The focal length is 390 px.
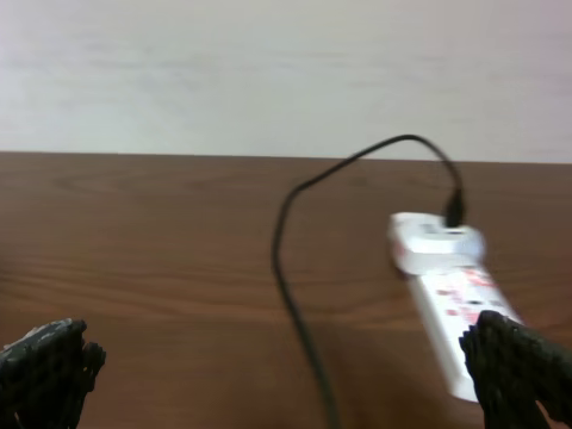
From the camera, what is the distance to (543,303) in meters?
0.35

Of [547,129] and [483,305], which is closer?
[483,305]

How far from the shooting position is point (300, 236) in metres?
0.43

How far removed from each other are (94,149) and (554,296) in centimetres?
64.2

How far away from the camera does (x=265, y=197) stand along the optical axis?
0.50 meters

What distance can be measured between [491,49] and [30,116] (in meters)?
0.69

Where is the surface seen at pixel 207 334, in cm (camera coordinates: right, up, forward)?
(-6.3, -9.7, 31.0)

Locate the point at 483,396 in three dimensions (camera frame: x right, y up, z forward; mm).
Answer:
(45, -42, 91)

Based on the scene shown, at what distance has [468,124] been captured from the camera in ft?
1.93

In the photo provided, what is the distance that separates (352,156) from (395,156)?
0.224 ft

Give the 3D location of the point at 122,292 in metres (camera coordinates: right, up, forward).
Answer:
(-0.151, -0.072, 0.349)

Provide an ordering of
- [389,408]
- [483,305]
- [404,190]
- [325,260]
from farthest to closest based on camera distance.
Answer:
1. [404,190]
2. [325,260]
3. [483,305]
4. [389,408]

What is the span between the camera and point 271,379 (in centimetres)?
27.7

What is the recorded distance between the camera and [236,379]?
0.905 ft

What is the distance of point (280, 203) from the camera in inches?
19.26

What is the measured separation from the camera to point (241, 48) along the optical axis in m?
0.54

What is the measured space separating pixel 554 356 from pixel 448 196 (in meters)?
0.47

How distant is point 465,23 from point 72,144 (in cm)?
61.3

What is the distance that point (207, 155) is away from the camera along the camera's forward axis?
2.033 feet

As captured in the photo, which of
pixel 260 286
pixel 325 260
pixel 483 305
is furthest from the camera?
pixel 325 260

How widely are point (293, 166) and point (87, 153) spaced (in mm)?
344

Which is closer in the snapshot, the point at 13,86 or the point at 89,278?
the point at 89,278
